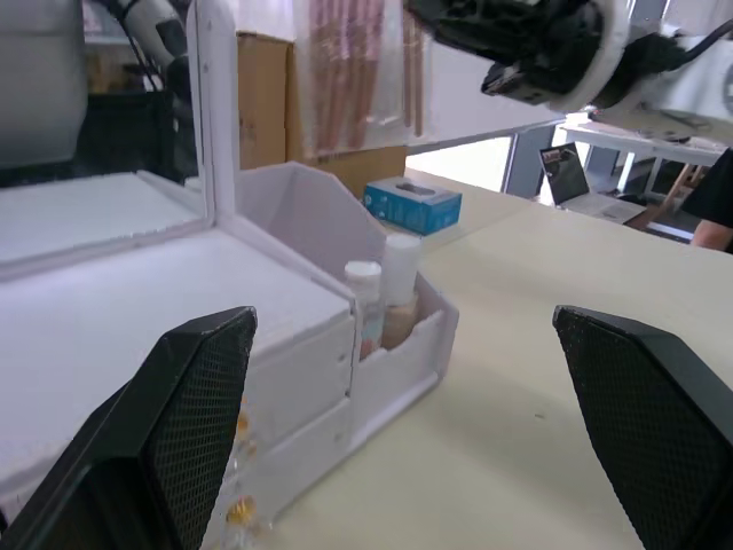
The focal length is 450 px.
Operator: What distance separates point (285, 331) from the camera?
Robot: 20.5 centimetres
Operator: which one closer to camera, point (627, 493) or point (31, 411)?
Robot: point (627, 493)
Operator: Of point (230, 386) and point (318, 300), which lies nearer to the camera?
Robot: point (230, 386)
Operator: From where this photo was taken, how far away is point (369, 235)?
Robot: 35.5 centimetres
Operator: Calculate the distance from point (627, 493) to point (31, 411).
Robot: 17.8 centimetres
Operator: i need the depth for point (659, 334)
Robot: 7.5 centimetres
